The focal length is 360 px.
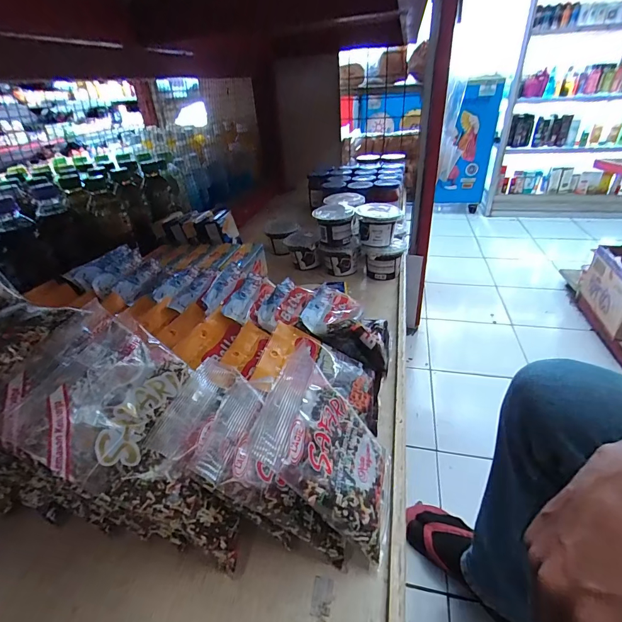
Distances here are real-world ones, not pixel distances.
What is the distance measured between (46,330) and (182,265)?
0.830 ft

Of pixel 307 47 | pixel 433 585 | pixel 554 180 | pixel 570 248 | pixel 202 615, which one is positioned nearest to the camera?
pixel 202 615

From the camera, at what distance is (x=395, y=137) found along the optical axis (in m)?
1.081

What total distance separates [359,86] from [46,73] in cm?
82.6

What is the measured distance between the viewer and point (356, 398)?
336 millimetres

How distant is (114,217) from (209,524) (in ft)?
1.560

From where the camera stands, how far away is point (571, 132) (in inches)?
75.21

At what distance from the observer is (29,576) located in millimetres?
252

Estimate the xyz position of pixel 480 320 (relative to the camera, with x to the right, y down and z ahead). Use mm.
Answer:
(653, 35, 1389)

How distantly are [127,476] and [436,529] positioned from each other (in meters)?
0.663

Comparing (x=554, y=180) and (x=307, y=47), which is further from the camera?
(x=554, y=180)

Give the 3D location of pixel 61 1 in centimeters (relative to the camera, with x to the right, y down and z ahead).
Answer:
(-59.7, -74.0, 85.9)

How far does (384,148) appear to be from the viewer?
1.133m

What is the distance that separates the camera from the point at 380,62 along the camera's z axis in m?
1.076

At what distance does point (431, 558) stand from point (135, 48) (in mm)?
1355

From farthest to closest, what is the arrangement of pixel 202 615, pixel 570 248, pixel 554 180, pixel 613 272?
1. pixel 554 180
2. pixel 570 248
3. pixel 613 272
4. pixel 202 615

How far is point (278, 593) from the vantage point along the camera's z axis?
0.232m

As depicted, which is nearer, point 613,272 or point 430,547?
point 430,547

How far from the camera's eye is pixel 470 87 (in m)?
1.778

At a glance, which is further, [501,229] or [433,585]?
[501,229]

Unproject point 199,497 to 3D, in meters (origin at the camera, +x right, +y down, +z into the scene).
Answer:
(-0.075, 0.125, 0.241)

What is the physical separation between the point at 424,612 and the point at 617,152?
232.3cm

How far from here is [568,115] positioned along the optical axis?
189.1 centimetres
